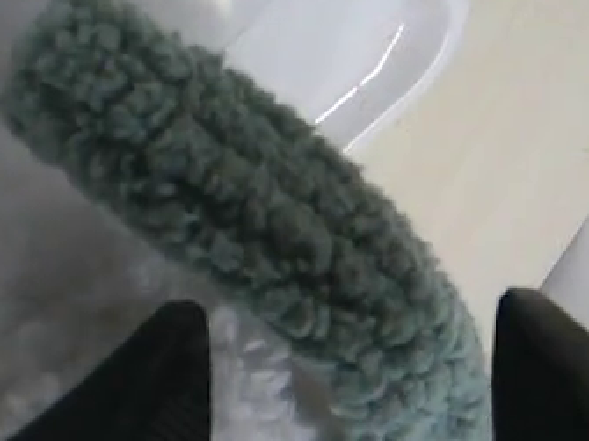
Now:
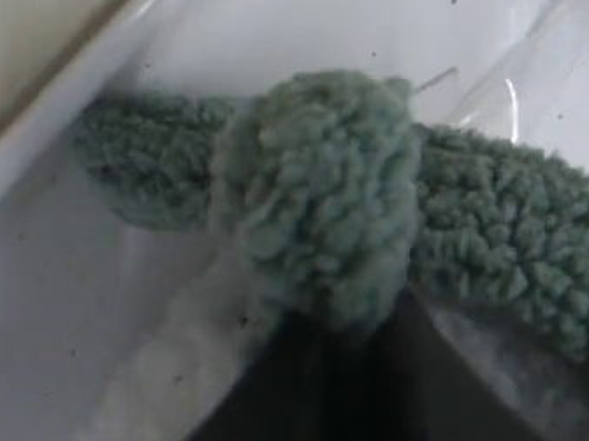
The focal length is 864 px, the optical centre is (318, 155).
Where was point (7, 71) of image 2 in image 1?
out of view
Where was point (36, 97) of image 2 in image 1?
out of view
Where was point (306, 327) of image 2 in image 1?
on the gripper
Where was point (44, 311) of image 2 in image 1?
out of view
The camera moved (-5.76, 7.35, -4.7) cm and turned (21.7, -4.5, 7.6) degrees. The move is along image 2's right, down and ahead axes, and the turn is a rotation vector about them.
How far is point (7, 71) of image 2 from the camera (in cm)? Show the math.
In image 1: out of view, so can't triangulate
Depth ≈ 16.2 cm
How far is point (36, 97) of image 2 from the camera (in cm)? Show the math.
In image 1: out of view, so can't triangulate
Depth ≈ 16.7 cm
